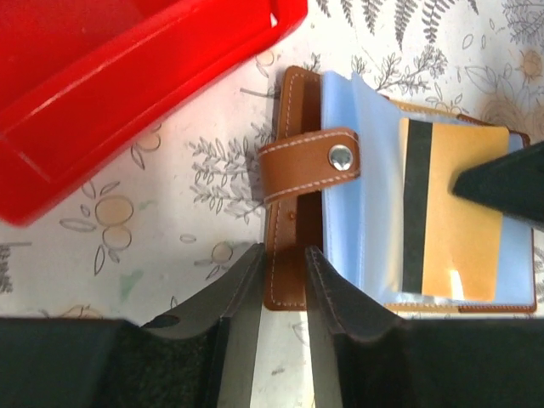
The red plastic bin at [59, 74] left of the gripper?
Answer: Yep.
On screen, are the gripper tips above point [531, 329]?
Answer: Yep.
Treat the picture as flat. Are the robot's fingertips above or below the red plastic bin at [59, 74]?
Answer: Below.
